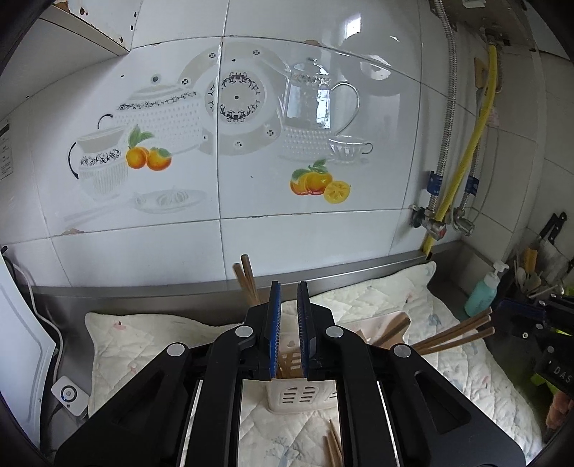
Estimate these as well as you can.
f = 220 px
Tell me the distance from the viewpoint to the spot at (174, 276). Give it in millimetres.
318 mm or so.
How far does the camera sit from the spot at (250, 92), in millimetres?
Roughly 231 mm from the viewpoint.
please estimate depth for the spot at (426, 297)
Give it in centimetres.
47.5 cm or so.
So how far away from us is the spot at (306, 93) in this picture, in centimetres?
25.0 cm, roughly.
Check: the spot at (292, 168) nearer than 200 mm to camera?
No
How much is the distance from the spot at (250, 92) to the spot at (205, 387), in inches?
Around 11.2 in, point to point.
